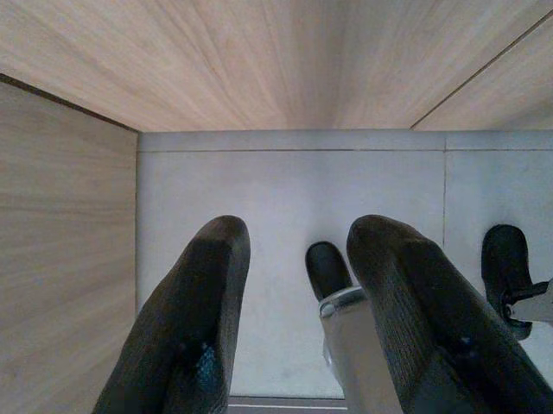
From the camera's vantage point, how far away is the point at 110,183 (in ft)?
1.924

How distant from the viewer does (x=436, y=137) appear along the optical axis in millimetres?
634

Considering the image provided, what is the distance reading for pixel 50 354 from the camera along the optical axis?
0.458 m

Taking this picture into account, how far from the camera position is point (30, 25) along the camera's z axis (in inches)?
10.35

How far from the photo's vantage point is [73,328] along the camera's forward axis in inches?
19.69

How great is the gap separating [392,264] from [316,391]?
68.9 centimetres

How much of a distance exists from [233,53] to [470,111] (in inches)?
13.64

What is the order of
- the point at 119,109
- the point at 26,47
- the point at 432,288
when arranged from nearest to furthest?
the point at 432,288
the point at 26,47
the point at 119,109

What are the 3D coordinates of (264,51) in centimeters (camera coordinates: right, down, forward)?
(-1.2, -13.4, 30.0)

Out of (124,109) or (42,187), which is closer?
(42,187)

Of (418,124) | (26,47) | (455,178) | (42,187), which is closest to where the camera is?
(26,47)

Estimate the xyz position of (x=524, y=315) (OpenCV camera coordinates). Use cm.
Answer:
(40.0, 17.6, 57.2)

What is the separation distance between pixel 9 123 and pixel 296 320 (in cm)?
53.3

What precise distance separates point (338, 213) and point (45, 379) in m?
0.504

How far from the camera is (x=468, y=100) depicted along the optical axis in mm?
428

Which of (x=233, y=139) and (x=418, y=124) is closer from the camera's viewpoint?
(x=418, y=124)

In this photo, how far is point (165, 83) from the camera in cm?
38.6

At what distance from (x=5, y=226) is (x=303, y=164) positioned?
45.1 cm

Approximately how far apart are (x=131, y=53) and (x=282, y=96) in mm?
181

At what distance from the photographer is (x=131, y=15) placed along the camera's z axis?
0.244m

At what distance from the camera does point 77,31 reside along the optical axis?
27.0cm

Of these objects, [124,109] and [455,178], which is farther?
[455,178]

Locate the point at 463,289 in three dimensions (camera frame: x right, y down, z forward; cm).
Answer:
(3.3, 1.5, 6.3)
